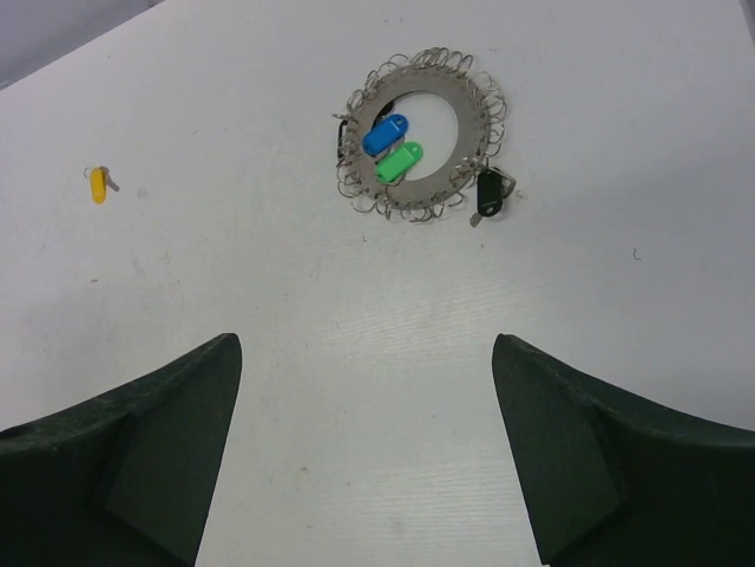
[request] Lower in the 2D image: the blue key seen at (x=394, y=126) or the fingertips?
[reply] In the 2D image, the fingertips appear lower than the blue key seen at (x=394, y=126).
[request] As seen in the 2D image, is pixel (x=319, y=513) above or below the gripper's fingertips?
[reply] In the 2D image, pixel (x=319, y=513) is below the gripper's fingertips.
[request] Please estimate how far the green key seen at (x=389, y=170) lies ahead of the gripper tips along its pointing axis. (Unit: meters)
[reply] Along where the gripper points, the separation between its tips and the green key seen at (x=389, y=170) is 0.278 m.
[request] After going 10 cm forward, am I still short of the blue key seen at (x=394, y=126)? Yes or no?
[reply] yes
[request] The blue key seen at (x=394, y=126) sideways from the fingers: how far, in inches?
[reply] Lining my fingers up with the blue key seen at (x=394, y=126) takes a sideways move of 0.8 in right.
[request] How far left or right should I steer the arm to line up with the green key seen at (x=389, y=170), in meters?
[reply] Lining my fingers up with the green key seen at (x=389, y=170) takes a sideways move of 0.017 m right.
